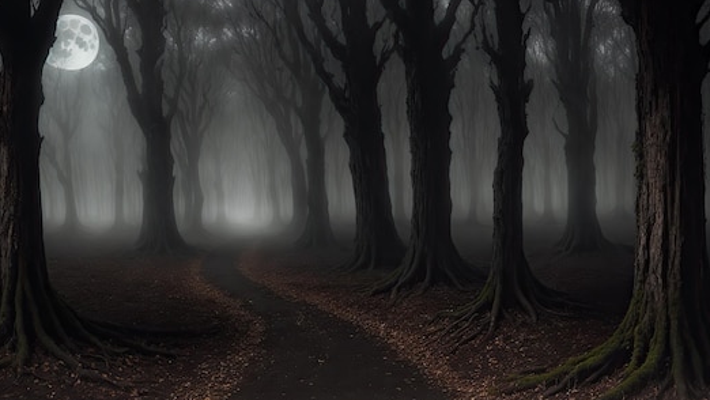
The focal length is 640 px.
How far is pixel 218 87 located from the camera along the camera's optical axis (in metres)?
39.7

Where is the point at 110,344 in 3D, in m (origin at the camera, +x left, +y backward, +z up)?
(3.85, -9.99, -2.28)

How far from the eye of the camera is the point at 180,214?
2198 inches

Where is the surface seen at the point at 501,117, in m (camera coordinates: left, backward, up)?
(-2.87, -12.52, 1.62)

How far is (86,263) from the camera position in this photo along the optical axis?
21452 mm

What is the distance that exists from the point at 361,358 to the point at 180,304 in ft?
18.7

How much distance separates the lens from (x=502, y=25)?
40.8 ft

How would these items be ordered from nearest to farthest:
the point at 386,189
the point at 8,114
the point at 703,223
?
the point at 703,223
the point at 8,114
the point at 386,189

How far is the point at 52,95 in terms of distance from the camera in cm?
3910

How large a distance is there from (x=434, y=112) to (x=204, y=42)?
2268cm

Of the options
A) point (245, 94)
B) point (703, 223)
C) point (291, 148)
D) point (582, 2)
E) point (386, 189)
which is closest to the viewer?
point (703, 223)

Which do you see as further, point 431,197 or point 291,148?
point 291,148

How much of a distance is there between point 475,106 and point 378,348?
101ft

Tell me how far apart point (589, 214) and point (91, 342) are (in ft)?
55.0

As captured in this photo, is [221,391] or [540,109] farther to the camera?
[540,109]

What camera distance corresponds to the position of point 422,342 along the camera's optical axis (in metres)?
11.2

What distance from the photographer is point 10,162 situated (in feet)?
32.3

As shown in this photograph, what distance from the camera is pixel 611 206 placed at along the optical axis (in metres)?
57.7

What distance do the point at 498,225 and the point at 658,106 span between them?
4711mm

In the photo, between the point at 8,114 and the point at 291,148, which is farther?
the point at 291,148

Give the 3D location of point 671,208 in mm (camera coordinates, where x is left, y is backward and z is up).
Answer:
(-3766, -7590, -105)

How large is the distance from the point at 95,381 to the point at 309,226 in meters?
17.7

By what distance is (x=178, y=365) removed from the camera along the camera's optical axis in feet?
32.3
